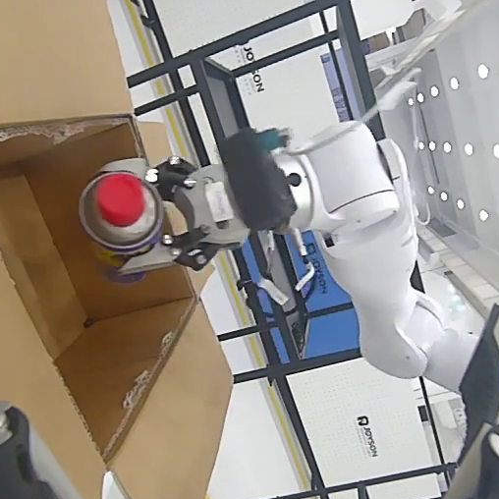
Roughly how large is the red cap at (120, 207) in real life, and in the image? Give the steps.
Actual size ~ 4.0 cm
Endpoints: (116, 173), (123, 226)
Size in the image = sqrt((123 - 116)**2 + (226 - 173)**2) = 53 px
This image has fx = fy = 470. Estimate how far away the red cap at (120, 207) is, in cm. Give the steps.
Depth = focal length * actual size / size in the image = 470 * 4.0 / 53 = 35.5 cm
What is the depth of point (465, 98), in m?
5.89
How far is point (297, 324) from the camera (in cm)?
128.1
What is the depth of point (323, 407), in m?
3.58
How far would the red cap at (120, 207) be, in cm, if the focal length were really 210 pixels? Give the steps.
Depth = focal length * actual size / size in the image = 210 * 4.0 / 53 = 15.8 cm
